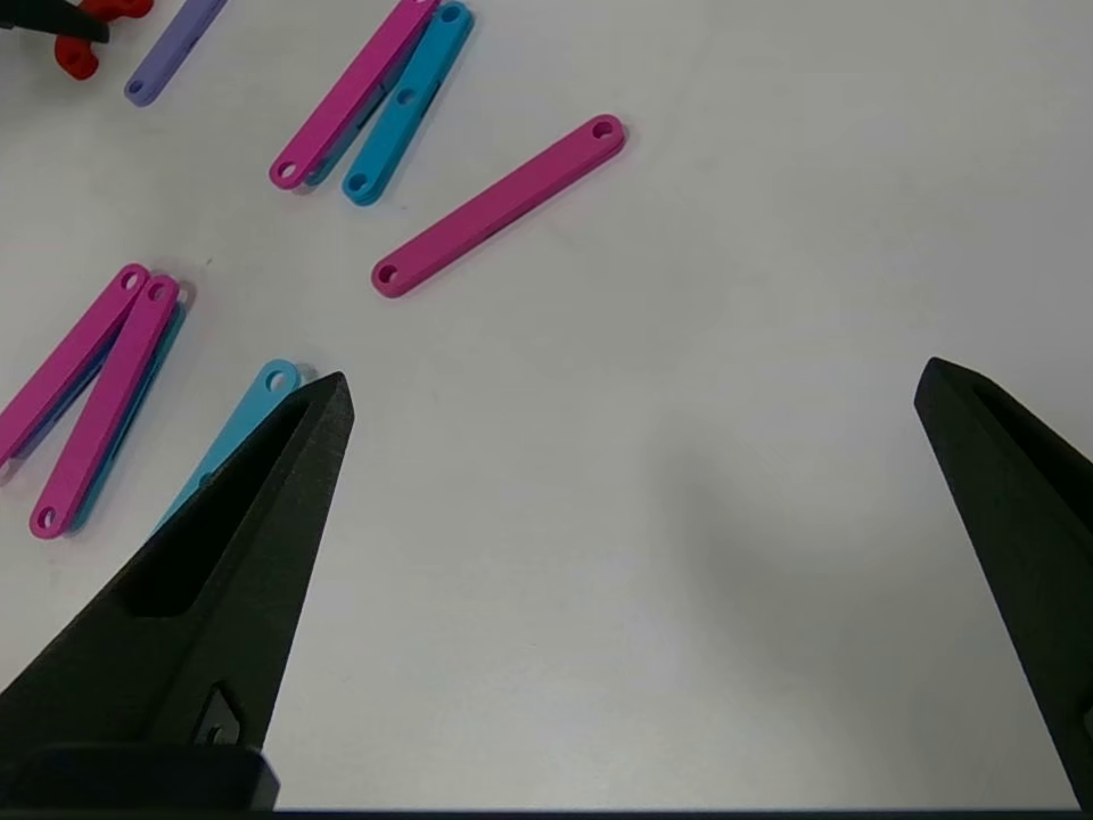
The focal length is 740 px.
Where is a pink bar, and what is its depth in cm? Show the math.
Pixel: (585, 149)
Edge pixels: (376, 286), (621, 125)
Size in the image = √((621 − 376)² + (286 − 125)²) = 293 px
True size ≈ 12.8 cm
Depth = focal length × true size / size in the image = 740 × 12.8 / 293 = 32.3 cm
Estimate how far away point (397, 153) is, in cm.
34.9
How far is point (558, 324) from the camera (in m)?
0.302
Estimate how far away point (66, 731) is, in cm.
6.5
